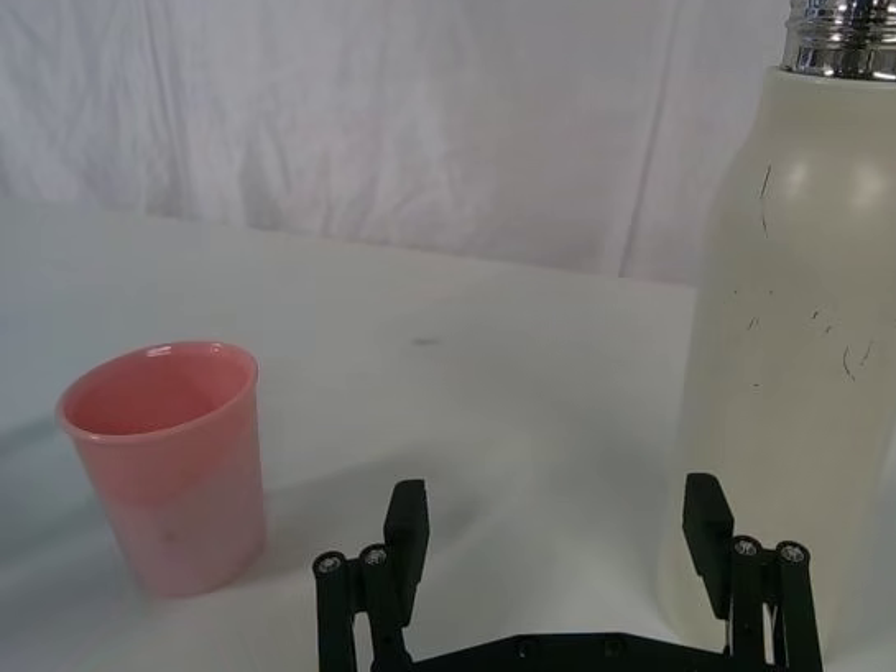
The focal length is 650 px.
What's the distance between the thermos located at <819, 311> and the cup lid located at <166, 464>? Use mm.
Close to 217mm.

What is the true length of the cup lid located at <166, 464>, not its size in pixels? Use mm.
Somewhere around 100mm.

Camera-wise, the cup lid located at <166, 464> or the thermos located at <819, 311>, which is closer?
The thermos.

